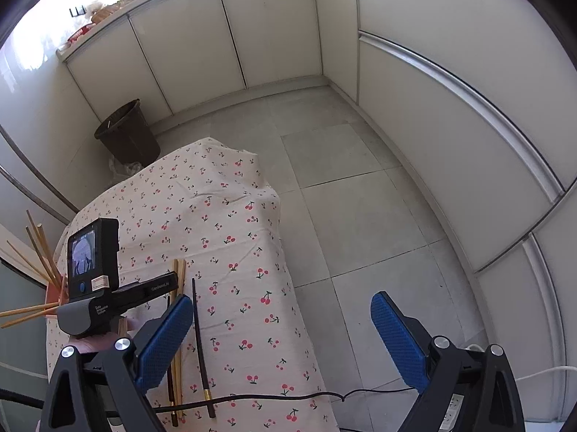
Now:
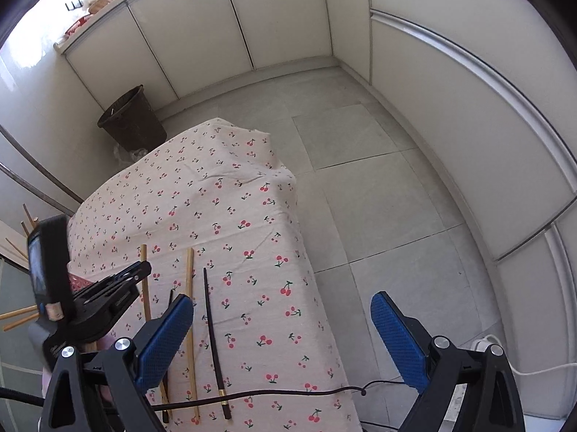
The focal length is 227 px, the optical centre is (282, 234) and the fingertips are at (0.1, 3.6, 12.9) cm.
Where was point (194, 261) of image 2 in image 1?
[183, 272]
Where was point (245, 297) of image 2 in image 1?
[228, 305]
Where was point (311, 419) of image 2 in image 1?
[288, 418]
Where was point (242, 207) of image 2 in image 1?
[228, 223]
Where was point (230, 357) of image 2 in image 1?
[214, 359]
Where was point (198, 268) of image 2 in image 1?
[187, 278]
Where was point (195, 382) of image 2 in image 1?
[181, 382]
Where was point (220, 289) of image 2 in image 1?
[207, 298]
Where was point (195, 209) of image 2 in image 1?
[186, 225]
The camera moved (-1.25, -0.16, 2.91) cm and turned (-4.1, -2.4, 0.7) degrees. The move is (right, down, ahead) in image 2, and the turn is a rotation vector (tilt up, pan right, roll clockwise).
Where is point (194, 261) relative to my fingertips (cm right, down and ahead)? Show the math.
In image 1: (183, 272)
Lens distortion: small
Corrected for the turn = (183, 272) rotated by (4.1, 2.4, -0.7) degrees = (195, 256)
Shift in y = 256 - 261 = -5 px, too small to triangulate
Depth by eye ≈ 29.4 cm
Right of the camera ≈ -12.2 cm
Down from the camera ≈ 3.8 cm
Offset = (right, down, depth) - fingertips = (-12.2, 3.8, 29.4) - (0.1, 3.6, 12.9) = (-12.3, 0.2, 16.5) cm
Between the fingers? no
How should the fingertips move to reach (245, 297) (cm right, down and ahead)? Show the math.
In image 1: (228, 305)
Lens distortion: small
Corrected for the turn = (228, 305) rotated by (4.1, 2.4, -0.7) degrees = (240, 288)
Shift in y = 288 - 297 = -9 px, too small to triangulate
Depth by eye ≈ 25.9 cm
Right of the camera ≈ -4.4 cm
Down from the camera ≈ 7.5 cm
Offset = (right, down, depth) - fingertips = (-4.4, 7.5, 25.9) - (0.1, 3.6, 12.9) = (-4.5, 3.9, 13.0) cm
Between the fingers? no
